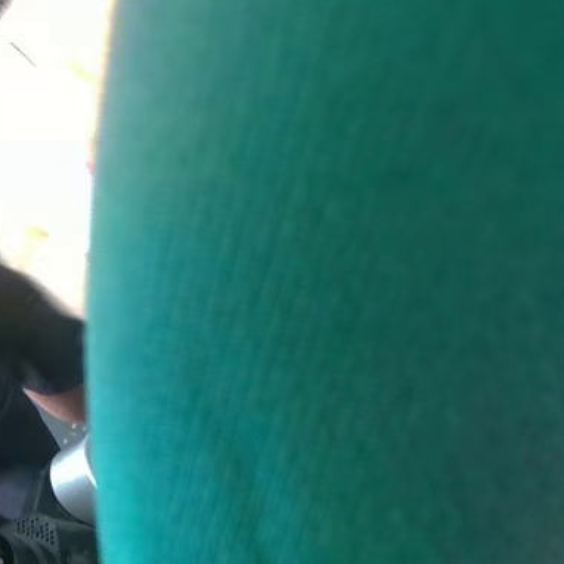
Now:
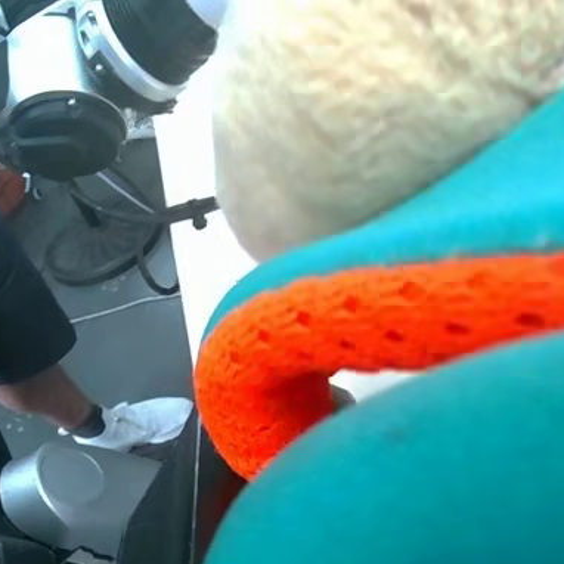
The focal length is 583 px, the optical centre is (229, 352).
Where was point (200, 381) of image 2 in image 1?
moved
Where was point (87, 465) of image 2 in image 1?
hidden
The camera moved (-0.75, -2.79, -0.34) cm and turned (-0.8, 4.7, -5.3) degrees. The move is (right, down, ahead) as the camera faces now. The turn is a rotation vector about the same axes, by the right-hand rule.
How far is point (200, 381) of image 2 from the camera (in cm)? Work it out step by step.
In image 1: it moved, so can't triangulate
Depth by eye ~ 6.6 cm
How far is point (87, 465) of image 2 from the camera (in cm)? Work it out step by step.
In image 1: hidden, so can't triangulate
Depth by eye ~ 45.8 cm
